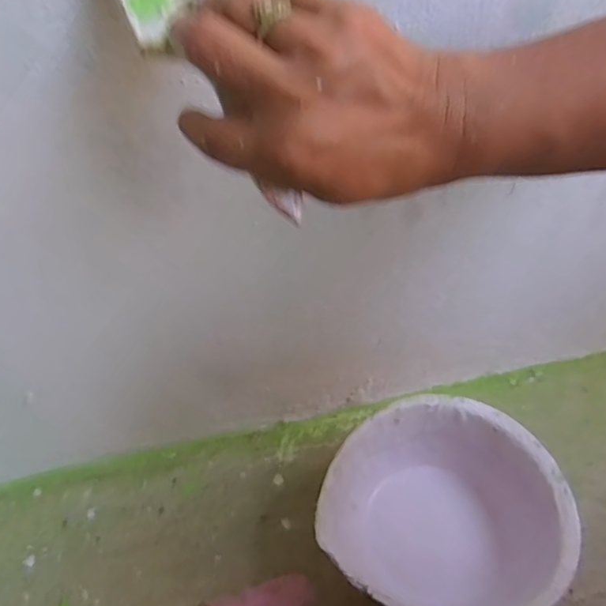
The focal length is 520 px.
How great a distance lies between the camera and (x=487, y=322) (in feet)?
2.09

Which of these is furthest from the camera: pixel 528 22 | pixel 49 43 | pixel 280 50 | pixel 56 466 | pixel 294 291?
pixel 56 466

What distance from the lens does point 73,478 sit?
640 mm

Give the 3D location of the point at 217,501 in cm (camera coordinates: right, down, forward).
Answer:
(-10.5, 24.3, 62.6)

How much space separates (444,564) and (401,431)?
0.14 m

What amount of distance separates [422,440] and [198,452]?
0.926 ft

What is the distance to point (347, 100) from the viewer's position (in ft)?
0.71

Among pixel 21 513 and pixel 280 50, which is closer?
pixel 280 50

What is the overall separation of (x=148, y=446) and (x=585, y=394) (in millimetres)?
598

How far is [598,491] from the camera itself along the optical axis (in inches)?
25.18

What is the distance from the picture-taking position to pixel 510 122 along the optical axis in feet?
0.76

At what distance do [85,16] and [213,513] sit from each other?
1.736 ft

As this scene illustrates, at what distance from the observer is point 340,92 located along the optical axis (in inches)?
8.47

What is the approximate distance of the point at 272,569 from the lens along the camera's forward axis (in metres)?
0.58

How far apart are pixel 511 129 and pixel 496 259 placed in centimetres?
36.3

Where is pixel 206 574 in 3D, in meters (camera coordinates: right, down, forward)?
(-0.108, 0.303, 0.570)

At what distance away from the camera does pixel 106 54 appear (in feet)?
1.02

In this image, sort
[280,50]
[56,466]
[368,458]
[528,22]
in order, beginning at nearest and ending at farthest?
1. [280,50]
2. [528,22]
3. [368,458]
4. [56,466]

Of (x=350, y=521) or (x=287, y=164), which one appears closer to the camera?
(x=287, y=164)

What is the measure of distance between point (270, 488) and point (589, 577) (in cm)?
37.0

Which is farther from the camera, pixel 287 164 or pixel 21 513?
pixel 21 513

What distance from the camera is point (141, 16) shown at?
0.850 feet

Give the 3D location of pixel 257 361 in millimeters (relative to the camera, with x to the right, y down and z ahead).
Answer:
(-53, 67, 588)
